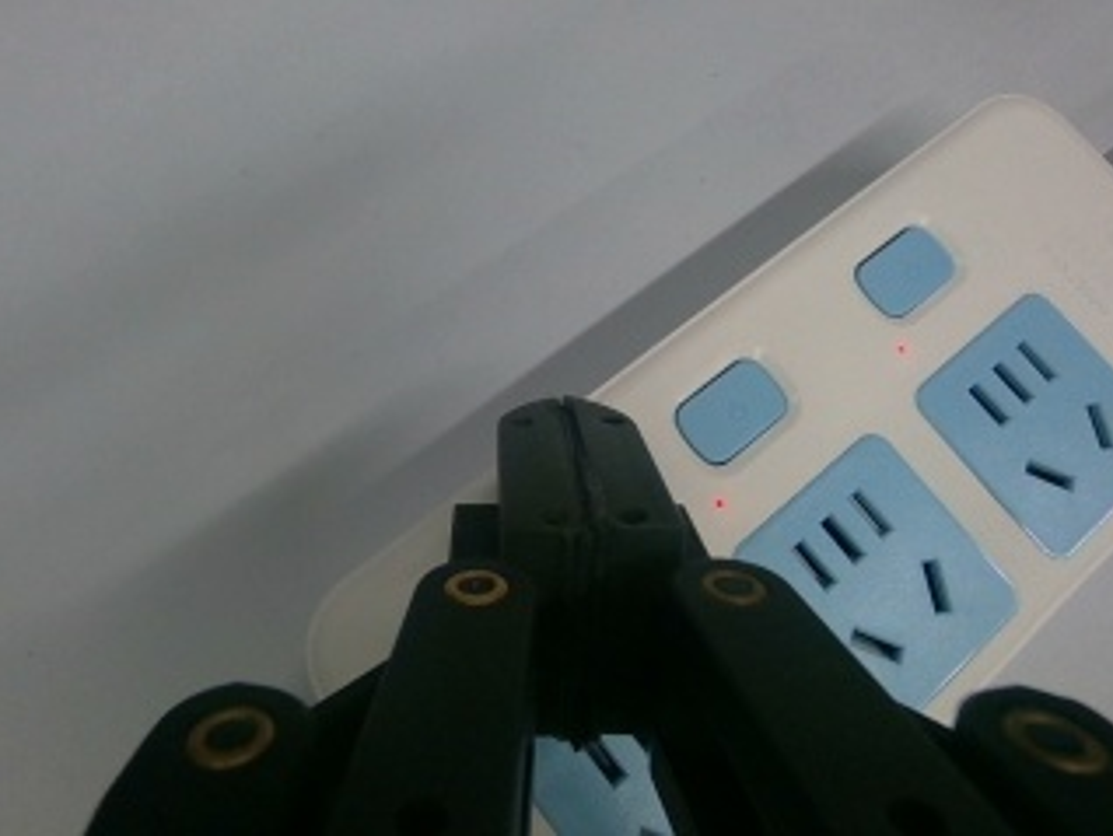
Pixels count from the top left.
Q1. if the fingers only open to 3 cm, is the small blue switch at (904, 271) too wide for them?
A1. No

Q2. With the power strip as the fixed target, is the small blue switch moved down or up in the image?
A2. Down

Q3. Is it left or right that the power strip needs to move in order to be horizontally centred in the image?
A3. Left

